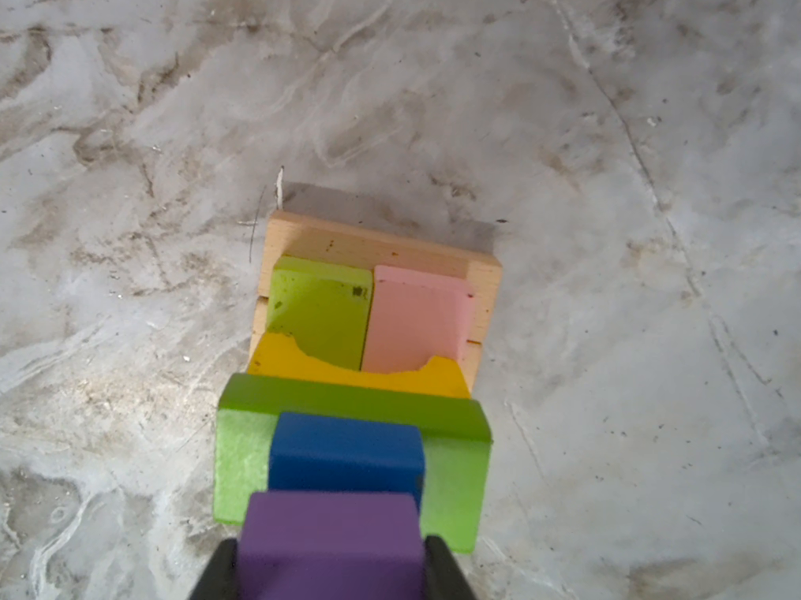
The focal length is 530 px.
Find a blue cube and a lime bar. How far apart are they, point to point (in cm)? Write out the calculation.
Blue cube: at (323, 452), depth ≈ 10.2 cm
Lime bar: at (319, 295), depth ≈ 15.4 cm
Difference across the image ≈ 2.5 cm
Depth difference = 15.4 - 10.2 = 5.2 cm
Total distance = sqrt(difference across the image^2 + depth difference^2) = sqrt(2.5^2 + 5.2^2) = 5.8 cm
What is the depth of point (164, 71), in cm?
17.1
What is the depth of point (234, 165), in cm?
17.7
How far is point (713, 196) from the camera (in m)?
0.170
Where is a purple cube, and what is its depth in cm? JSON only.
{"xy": [329, 551], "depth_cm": 8.3}
